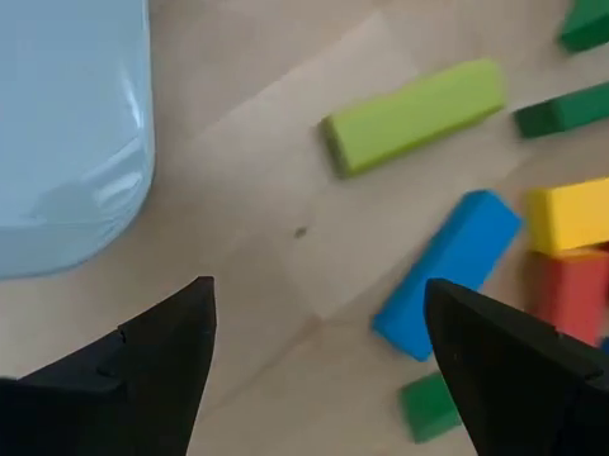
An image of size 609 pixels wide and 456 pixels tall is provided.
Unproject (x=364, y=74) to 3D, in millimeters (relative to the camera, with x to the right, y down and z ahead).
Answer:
(26, -66, 178)

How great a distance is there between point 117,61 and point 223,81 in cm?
4.0

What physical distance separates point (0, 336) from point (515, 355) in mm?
169

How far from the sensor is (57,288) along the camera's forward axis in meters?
0.151

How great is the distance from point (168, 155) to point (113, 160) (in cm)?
2.0

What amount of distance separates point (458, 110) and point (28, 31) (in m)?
0.168

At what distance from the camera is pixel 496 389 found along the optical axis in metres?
0.078

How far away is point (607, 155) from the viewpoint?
211 mm

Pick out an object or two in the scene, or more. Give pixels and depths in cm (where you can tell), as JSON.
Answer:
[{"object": "blue bar", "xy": [447, 274]}, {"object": "lime bar", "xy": [414, 114], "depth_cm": 16.6}]

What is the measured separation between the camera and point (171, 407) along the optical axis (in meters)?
0.074

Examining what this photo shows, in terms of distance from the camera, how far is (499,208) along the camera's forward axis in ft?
0.591

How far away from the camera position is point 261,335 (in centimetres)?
17.2

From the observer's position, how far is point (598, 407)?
2.23 inches

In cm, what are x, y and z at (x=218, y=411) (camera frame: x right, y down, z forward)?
(-3.6, 7.7, 16.9)

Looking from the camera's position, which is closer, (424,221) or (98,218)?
(98,218)

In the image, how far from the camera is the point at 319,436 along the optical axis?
18.1cm

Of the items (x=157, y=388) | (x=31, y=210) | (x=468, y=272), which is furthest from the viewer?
(x=468, y=272)
